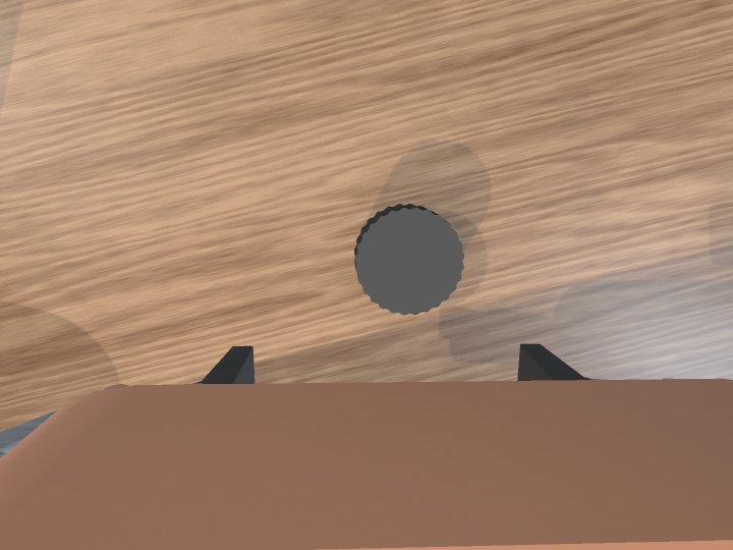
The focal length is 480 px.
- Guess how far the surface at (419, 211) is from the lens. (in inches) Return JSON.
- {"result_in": 7.5}
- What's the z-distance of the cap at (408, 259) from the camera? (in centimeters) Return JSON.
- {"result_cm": 19.4}
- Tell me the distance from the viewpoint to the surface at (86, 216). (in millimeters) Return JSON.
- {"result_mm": 203}
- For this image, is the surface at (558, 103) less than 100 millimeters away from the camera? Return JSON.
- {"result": false}
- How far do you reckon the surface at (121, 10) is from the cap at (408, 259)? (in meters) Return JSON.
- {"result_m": 0.146}
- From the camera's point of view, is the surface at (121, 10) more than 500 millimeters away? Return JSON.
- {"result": false}
